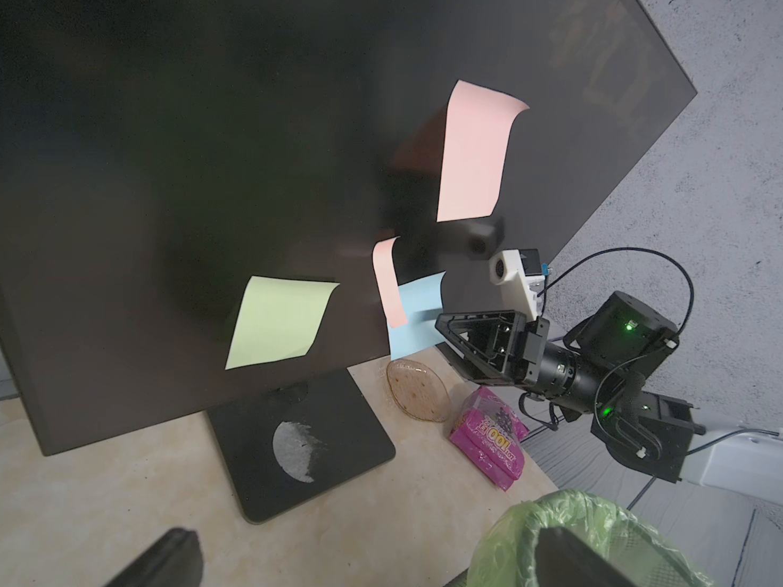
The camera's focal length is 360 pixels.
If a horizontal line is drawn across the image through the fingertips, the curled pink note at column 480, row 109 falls above it.
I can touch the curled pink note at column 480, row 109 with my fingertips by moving 0.084m to the right, 0.101m up and 0.207m forward.
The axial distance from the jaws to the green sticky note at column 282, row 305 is 0.182m.
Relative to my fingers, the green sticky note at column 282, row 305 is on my left.
